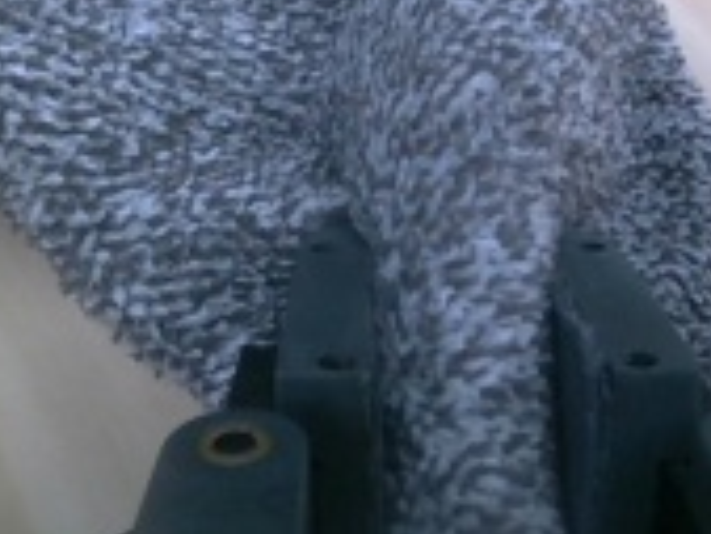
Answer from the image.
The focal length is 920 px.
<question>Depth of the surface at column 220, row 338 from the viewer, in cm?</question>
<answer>Somewhere near 8.5 cm.</answer>
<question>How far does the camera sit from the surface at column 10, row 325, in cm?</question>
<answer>Approximately 18.7 cm.</answer>
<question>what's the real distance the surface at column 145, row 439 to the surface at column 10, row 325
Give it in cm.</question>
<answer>About 3.9 cm, straight-line.</answer>
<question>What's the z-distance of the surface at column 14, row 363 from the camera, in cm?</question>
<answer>It's about 18.3 cm away.</answer>
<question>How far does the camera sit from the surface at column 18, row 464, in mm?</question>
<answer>Looks like 174 mm.</answer>
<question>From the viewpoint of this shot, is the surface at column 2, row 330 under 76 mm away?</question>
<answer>nope</answer>
